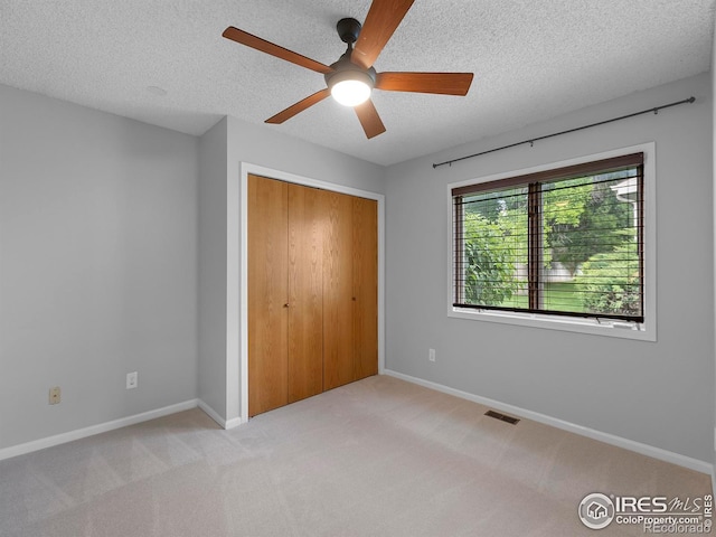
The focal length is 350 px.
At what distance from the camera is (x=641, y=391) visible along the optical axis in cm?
232

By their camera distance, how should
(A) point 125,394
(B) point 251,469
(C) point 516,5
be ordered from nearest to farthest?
(C) point 516,5 < (B) point 251,469 < (A) point 125,394

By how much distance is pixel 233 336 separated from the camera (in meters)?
2.73

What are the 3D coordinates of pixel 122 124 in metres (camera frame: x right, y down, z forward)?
(-1.83, -1.12, 2.71)

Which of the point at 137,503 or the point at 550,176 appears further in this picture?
the point at 550,176

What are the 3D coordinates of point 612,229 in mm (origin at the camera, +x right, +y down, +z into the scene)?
(1822, -276, 2496)

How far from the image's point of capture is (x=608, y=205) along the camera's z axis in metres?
2.52

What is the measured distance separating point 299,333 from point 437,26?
249 cm

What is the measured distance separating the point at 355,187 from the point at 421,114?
1156 mm

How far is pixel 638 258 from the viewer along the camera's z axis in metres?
2.37

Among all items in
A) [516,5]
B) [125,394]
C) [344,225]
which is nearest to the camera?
[516,5]

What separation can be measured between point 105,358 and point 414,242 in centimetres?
288

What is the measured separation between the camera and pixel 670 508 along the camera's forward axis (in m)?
1.81

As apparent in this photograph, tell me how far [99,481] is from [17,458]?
0.73m

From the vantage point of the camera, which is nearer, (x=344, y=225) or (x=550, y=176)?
(x=550, y=176)

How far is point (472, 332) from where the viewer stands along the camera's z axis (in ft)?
10.5

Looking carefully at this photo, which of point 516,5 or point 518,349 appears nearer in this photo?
point 516,5

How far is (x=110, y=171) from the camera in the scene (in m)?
2.66

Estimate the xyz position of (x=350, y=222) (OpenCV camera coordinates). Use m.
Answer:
(-0.08, -0.48, 3.63)

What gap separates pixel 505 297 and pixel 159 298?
116 inches

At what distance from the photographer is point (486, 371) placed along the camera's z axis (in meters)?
3.10

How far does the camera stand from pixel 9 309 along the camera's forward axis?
226 cm

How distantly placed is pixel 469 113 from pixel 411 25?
1.10 m
